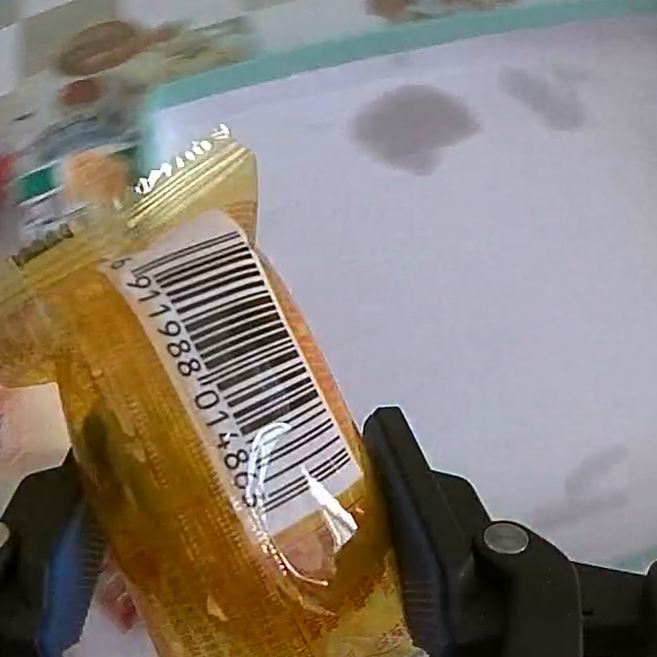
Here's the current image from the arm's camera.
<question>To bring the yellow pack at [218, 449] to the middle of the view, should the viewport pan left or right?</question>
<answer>left</answer>
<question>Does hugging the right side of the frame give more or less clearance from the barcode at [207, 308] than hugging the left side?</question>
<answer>more</answer>
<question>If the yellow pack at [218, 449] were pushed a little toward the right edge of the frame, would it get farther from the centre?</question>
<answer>no</answer>
